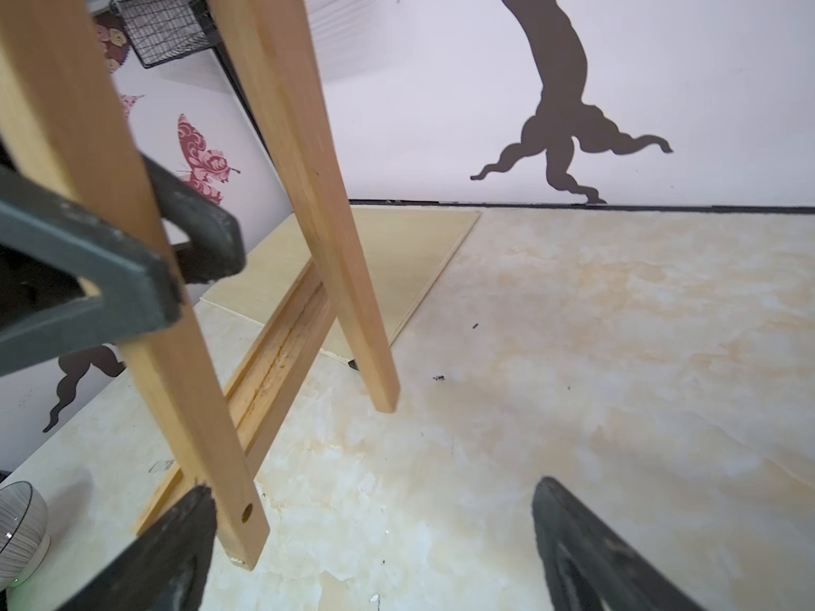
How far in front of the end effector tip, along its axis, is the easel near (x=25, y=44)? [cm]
1.5 centimetres.
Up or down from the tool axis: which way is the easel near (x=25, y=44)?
Up.
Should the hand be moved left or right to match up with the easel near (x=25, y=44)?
Left.
